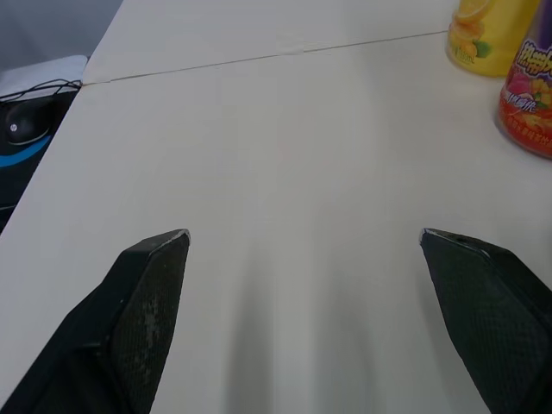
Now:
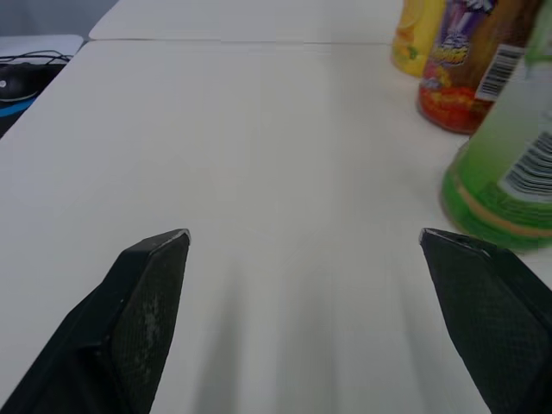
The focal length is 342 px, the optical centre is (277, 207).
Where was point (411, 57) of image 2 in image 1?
[480, 54]
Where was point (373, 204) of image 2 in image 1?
hidden
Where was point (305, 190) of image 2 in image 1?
[372, 281]
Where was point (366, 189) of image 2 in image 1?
hidden
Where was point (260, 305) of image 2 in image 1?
out of view
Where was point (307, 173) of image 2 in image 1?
[370, 253]
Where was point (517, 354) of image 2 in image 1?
on the gripper
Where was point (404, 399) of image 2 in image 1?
out of view
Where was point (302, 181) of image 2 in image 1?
[365, 267]
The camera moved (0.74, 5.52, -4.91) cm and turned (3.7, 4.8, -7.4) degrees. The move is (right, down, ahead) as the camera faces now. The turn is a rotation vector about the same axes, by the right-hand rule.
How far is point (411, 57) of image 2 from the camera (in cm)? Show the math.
Match in image 1: (480, 54)
Lens distortion: small
With the camera's turn undone = (480, 54) rotated by (-3.7, -4.8, 7.4) degrees = (454, 109)
Parallax in y = 109 - 57 = 52 px
Pixels from centre = 109 - 207 = -98 px
Depth = (focal length × move down - pixels from centre × move ahead) / parallax = (342 × 5.52 - (-98) × (-4.91)) / 52 = (1887.84 - 481.18) / 52 = 1406.66 / 52 = 27.1 cm
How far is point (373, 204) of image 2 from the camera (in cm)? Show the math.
Match in image 1: hidden, so can't triangulate
Estimated depth ≈ 18.7 cm
